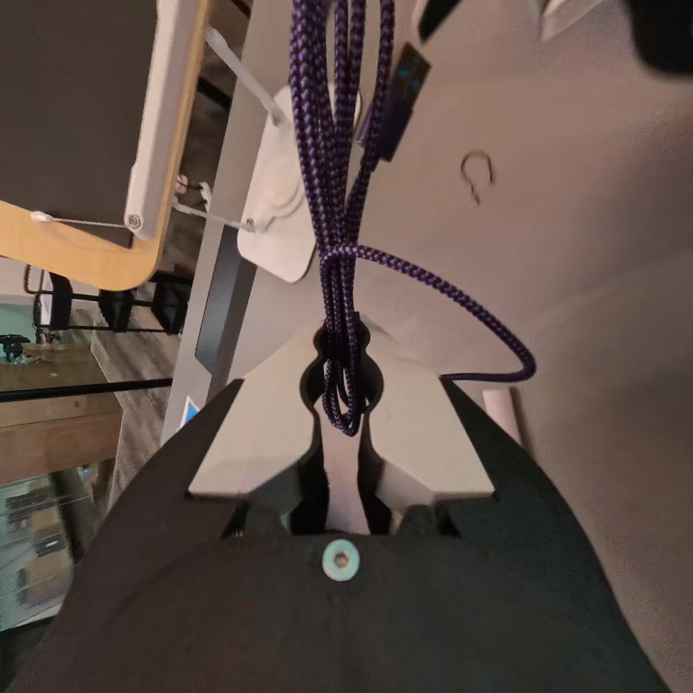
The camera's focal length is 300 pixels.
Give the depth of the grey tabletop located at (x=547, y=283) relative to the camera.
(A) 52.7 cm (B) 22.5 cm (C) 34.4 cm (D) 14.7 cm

B

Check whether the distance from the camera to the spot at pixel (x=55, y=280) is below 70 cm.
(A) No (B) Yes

A

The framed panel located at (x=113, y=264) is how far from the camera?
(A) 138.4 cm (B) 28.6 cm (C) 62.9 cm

B

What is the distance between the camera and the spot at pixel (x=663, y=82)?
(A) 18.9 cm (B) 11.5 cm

A

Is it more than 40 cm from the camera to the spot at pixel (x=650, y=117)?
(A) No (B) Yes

A

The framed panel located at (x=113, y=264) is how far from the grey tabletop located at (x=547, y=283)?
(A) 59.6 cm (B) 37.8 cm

B

